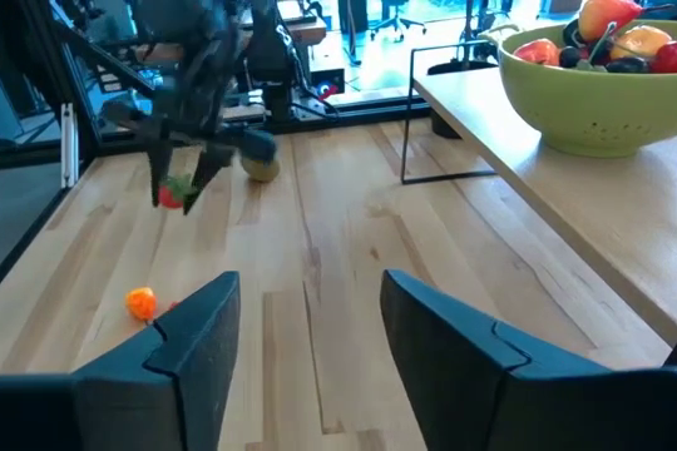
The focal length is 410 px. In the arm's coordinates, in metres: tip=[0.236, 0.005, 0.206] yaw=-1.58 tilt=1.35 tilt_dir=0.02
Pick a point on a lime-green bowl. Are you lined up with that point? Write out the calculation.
Lime-green bowl: at (603, 75)
Going straight down, the gripper lands: below the picture
Gap right in the picture ≈ 0.176 m
Gap up in the picture ≈ 0.162 m
Picture right, in the arm's axes = (cos(yaw), sin(yaw)) = (cos(-1.58), sin(-1.58)) = (-0.009, -1.000)
Picture up, in the arm's axes = (-sin(yaw), cos(yaw)) = (1.000, -0.009)
Move = gap right · picture right + gap up · picture up = 0.176 · (-0.009, -1.000) + 0.162 · (1.000, -0.009) = (0.160, -0.177) m
Goal = tip + move = (0.236, 0.005) + (0.160, -0.177) = (0.396, -0.172) m
Distance to move = √(0.160² + (-0.177)²) = 0.239 m
Lined up (within 0.02 m)? 0.239 ≥ 0.02, so no
